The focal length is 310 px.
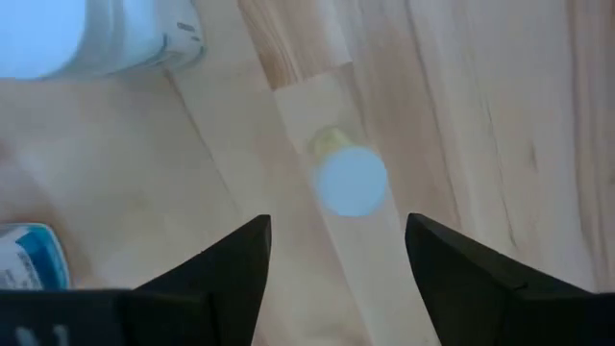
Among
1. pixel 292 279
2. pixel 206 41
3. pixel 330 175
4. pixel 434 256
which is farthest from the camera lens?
pixel 292 279

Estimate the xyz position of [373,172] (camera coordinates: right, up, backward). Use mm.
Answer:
(23, 1, -116)

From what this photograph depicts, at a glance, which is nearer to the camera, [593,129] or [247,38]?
[247,38]

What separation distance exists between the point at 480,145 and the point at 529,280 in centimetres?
13.7

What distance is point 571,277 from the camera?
221 millimetres

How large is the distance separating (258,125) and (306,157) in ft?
0.103

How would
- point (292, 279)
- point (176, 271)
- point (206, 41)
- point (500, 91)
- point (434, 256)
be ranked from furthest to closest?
point (292, 279), point (500, 91), point (206, 41), point (434, 256), point (176, 271)

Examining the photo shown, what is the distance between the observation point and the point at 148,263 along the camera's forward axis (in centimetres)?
18.9

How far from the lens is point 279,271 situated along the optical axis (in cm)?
19.9

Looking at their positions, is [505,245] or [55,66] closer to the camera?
[55,66]

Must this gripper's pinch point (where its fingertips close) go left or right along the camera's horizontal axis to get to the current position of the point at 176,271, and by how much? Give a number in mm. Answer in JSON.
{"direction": "left", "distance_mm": 39}

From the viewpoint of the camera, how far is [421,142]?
178mm

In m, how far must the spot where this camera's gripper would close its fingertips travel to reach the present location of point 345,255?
0.096

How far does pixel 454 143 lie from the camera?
0.180 meters

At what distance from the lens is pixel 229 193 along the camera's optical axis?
7.04 inches

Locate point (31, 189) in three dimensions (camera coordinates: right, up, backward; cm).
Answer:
(-15.4, -0.7, -16.9)

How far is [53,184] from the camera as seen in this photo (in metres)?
0.169

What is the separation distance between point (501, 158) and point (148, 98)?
0.659 feet

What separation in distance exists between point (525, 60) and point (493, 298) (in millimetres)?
158

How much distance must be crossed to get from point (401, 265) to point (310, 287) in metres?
0.061

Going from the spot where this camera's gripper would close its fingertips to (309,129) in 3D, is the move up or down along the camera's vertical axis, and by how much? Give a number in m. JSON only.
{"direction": "up", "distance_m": 0.044}

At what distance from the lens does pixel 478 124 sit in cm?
17.7

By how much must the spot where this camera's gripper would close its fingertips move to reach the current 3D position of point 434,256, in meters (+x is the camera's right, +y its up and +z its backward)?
(0.023, -0.004, 0.023)

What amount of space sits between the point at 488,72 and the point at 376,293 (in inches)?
5.98

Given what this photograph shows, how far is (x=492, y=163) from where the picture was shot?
18.6 centimetres

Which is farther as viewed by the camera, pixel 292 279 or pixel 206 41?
pixel 292 279

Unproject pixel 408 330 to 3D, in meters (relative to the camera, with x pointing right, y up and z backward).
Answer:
(0.070, -0.111, -0.224)
